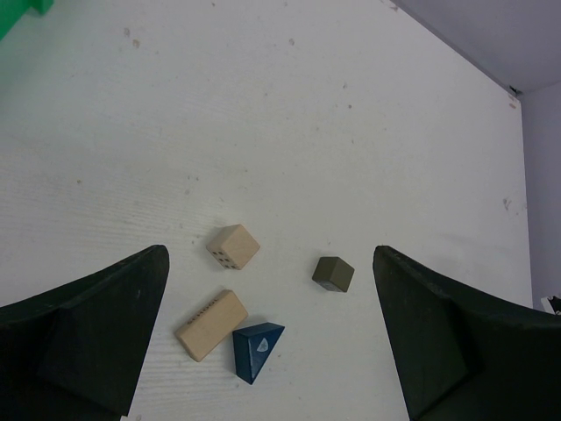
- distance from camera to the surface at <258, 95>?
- 36.4 centimetres.
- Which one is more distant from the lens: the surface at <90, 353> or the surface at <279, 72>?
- The surface at <279, 72>.
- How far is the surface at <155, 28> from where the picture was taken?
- 30.8 centimetres.
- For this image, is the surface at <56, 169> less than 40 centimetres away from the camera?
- Yes.
